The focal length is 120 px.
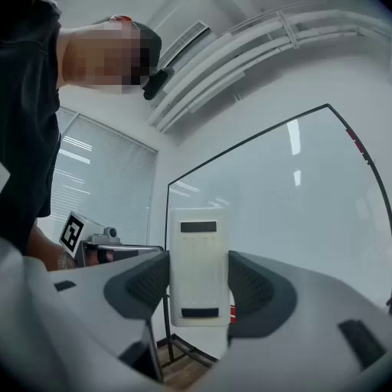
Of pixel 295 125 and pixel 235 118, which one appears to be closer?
pixel 295 125

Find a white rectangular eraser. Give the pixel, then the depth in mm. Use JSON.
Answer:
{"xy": [198, 264], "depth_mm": 102}

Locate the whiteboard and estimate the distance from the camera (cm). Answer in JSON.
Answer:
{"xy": [296, 223], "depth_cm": 33.4}

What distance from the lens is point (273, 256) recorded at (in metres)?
0.360

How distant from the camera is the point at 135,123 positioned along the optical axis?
1.261 meters

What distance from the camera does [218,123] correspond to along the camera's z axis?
46.31 inches

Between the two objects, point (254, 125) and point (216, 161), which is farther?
point (254, 125)

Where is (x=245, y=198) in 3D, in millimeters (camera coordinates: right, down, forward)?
(225, 13, 502)

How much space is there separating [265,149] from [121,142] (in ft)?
4.506

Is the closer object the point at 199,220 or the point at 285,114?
the point at 199,220

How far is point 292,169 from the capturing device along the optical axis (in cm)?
37.9

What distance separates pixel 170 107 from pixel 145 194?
3.774ft

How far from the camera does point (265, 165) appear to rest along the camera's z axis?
0.468m

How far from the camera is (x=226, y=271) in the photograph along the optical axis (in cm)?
9.9

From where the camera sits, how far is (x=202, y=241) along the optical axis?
10.7 cm

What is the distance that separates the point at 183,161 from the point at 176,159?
0.171m

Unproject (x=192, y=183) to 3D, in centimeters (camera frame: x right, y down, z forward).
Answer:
(-2.4, -8.7, 78.6)

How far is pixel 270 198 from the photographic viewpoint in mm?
423

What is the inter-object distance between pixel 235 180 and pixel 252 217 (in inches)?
7.99
